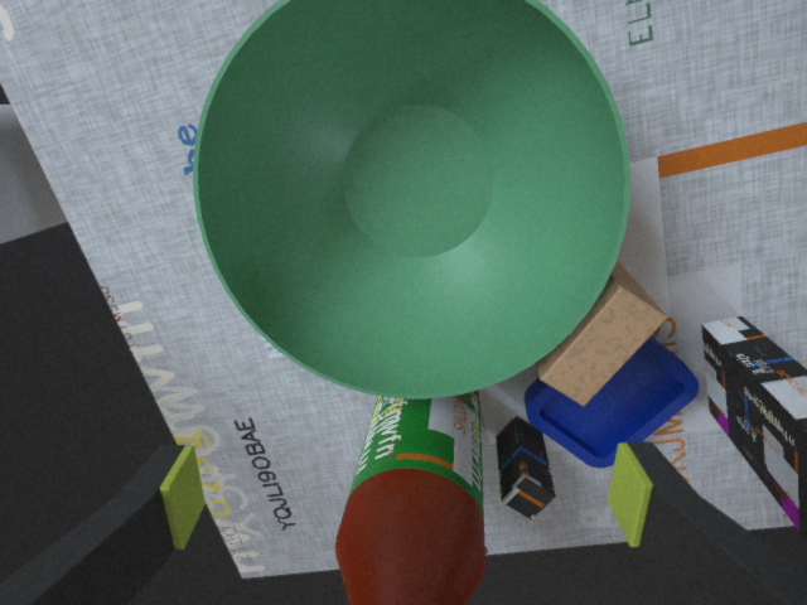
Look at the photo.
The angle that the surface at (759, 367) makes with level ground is 90 degrees.
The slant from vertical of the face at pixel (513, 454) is 0 degrees.
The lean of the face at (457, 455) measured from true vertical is 0 degrees.
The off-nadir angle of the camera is 23 degrees.
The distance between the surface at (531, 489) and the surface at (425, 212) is 143 mm.
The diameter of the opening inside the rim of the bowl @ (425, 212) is 158 mm.
